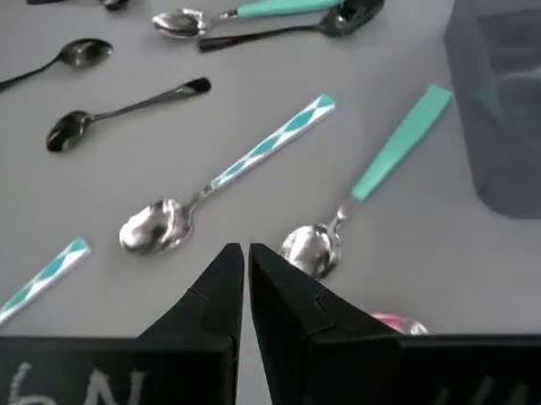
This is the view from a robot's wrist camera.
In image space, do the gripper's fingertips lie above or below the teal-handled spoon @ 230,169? below
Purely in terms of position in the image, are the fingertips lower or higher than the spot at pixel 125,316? higher
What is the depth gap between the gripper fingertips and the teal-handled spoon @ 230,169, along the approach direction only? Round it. 19 centimeters
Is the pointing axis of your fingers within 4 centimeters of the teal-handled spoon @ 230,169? yes
